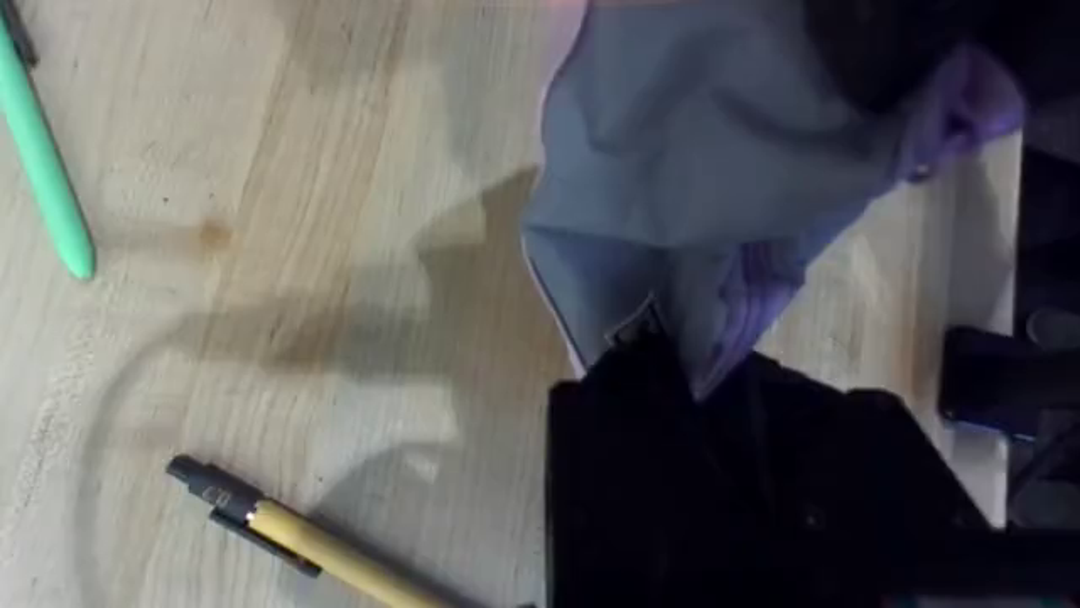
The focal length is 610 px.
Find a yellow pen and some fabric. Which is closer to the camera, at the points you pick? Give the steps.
Yellow pen: at (321, 549), depth ≈ 21.8 cm
Fabric: at (726, 186), depth ≈ 14.2 cm
Compare the depths: 14.2 < 21.8
Closer: fabric
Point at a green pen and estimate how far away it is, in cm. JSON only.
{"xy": [41, 144], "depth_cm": 21.8}
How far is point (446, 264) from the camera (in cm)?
24.9
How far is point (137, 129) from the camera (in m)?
0.231
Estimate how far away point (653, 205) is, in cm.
16.0
